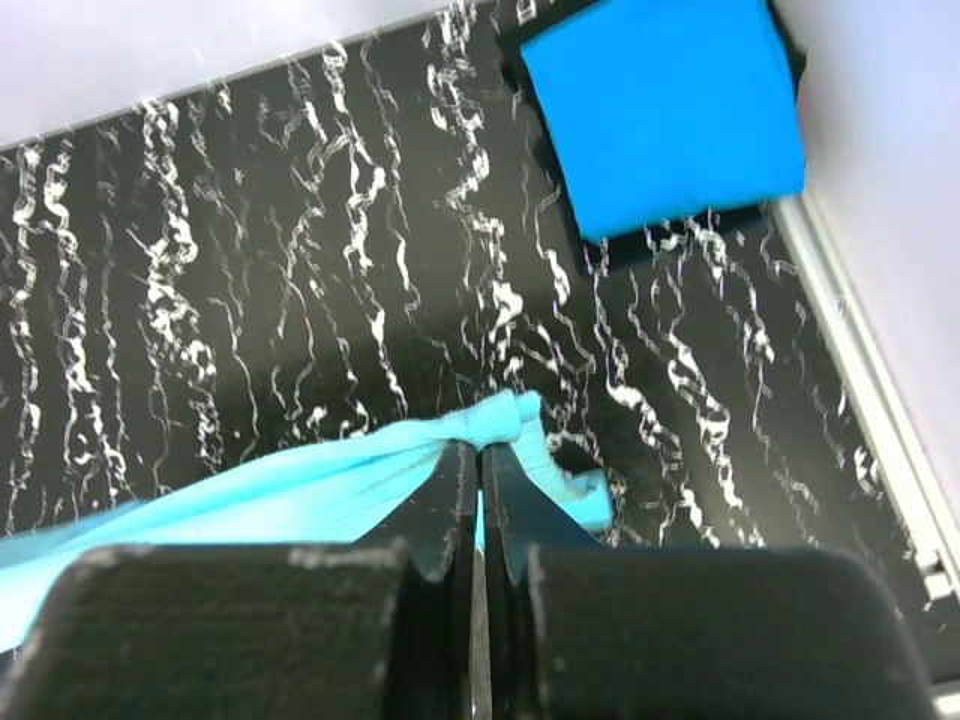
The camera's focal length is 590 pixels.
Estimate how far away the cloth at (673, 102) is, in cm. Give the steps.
Real span ≈ 20.7 cm
Endpoints: (549, 134), (789, 74)
Span in the image = √((789 - 549)² + (134 - 74)²) = 247 px
Depth = focal length · real span / span in the image = 590 · 20.7 / 247 = 49.4 cm
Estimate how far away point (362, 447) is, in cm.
14.9
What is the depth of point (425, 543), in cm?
7.9
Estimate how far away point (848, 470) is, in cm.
47.7
